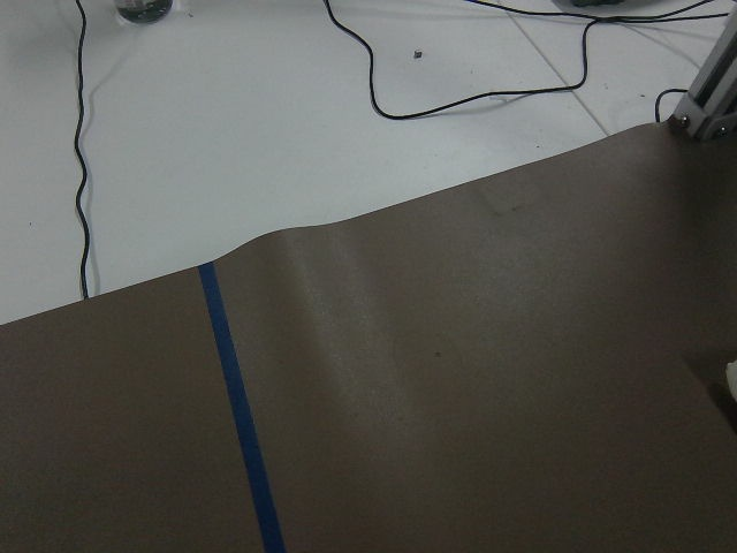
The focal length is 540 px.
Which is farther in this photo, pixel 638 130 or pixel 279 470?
pixel 638 130

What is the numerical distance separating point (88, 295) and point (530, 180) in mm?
385

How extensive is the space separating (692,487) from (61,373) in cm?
36.5

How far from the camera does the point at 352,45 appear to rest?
2.100ft

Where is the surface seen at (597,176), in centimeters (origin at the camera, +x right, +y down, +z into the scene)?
(16.6, -7.5, 39.1)

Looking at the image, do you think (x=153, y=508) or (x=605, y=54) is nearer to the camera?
(x=153, y=508)

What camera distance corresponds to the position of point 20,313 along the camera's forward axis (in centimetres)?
46.6

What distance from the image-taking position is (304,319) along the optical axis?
1.115 ft

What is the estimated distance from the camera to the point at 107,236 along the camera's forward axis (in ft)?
1.660

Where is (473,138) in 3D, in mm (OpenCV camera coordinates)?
(109, -147, 558)

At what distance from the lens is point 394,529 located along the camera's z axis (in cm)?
27.7

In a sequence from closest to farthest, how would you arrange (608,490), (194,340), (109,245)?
(608,490) → (194,340) → (109,245)

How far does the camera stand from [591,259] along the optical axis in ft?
1.171

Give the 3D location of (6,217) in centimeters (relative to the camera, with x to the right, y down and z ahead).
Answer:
(-35.4, -6.1, 52.1)

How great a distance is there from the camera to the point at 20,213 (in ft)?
1.715

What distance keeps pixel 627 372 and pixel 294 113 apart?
427 mm

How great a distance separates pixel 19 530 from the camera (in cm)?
28.1

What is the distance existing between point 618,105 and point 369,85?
0.272 m

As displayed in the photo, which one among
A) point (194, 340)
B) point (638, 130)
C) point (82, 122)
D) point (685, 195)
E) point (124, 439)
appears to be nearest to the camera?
point (124, 439)

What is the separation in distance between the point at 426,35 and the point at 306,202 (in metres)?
0.284

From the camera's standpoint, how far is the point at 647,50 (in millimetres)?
619

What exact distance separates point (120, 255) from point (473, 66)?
0.432m
